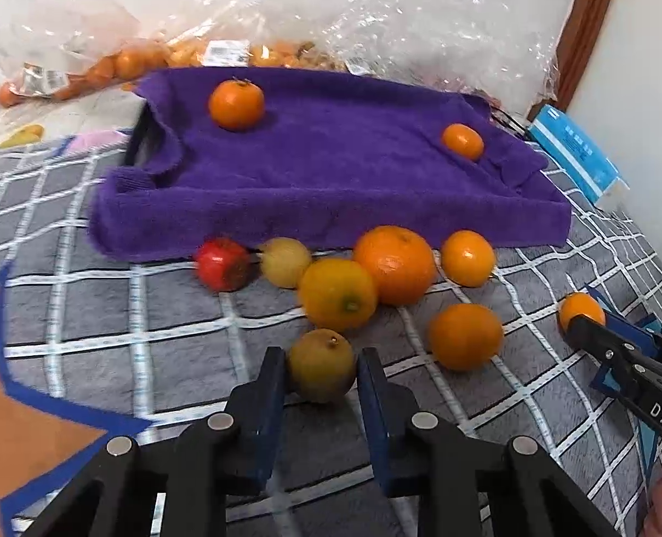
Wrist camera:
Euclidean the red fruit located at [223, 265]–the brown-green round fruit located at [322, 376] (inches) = 2.6
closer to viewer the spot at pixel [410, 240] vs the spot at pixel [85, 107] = spot at pixel [410, 240]
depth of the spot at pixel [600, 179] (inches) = 12.2
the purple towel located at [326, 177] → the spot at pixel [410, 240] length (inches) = 3.4
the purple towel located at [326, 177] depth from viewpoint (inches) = 8.6
